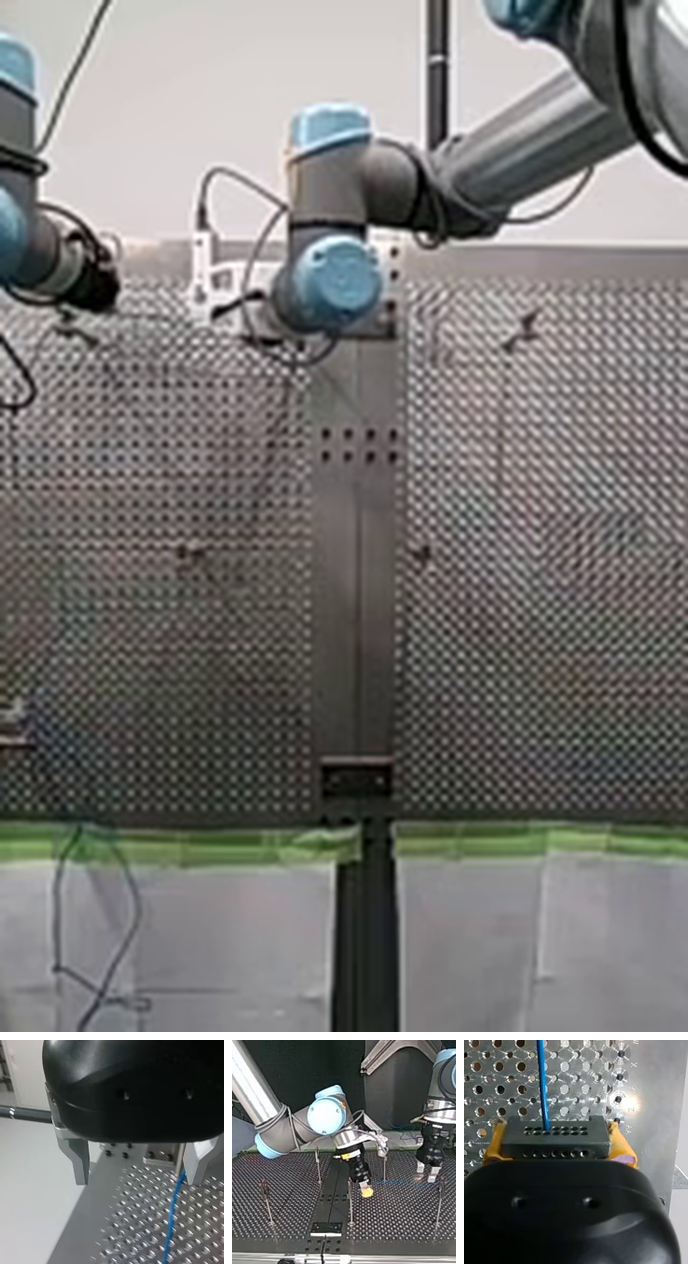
Please tell me the depth of the surface at 632,1145 as seen from the camera.
28 centimetres.
distance from camera to the surface at 678,1140?
29 centimetres.
Would the surface at 573,1105 be more than 20 centimetres from the camera in this shot? Reply YES or NO.
YES.
Where along the depth axis is the surface at 621,1108, counting from the camera?
27 centimetres.
